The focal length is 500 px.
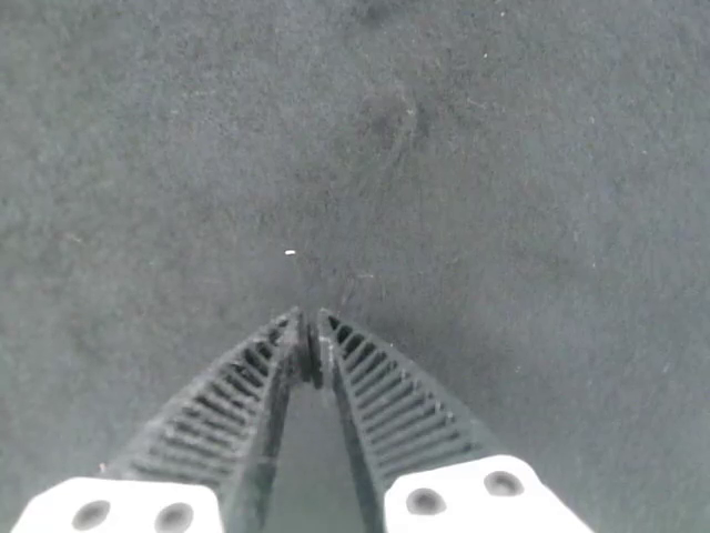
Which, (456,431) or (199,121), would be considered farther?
(199,121)

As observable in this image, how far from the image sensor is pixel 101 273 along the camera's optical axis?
136 mm

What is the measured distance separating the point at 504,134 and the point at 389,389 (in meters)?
0.093

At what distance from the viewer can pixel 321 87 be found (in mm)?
147

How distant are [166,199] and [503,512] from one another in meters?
0.112

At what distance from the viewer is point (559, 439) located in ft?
0.513

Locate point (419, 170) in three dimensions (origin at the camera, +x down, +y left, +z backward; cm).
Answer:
(-2.7, -2.1, -15.1)

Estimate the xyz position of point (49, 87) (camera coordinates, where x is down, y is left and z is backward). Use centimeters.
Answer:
(-4.7, 8.0, -13.6)

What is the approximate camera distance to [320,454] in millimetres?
143

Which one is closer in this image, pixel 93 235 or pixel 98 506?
pixel 98 506

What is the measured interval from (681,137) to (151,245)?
0.170m

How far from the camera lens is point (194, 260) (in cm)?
14.0

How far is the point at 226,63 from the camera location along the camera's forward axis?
0.143m

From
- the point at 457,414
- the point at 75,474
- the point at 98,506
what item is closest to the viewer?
the point at 98,506

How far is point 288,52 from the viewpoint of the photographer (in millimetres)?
146

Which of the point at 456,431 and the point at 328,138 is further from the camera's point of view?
the point at 328,138

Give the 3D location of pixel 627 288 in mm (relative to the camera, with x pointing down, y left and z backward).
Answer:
(9, -89, -161)

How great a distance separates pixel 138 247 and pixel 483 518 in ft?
0.357

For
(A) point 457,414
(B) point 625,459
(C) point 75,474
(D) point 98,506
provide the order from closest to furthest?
(D) point 98,506 < (A) point 457,414 < (C) point 75,474 < (B) point 625,459

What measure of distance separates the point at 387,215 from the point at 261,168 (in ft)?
0.129

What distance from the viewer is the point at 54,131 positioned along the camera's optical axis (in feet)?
0.445

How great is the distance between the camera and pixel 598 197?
161mm

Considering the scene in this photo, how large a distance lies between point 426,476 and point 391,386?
2.6 centimetres
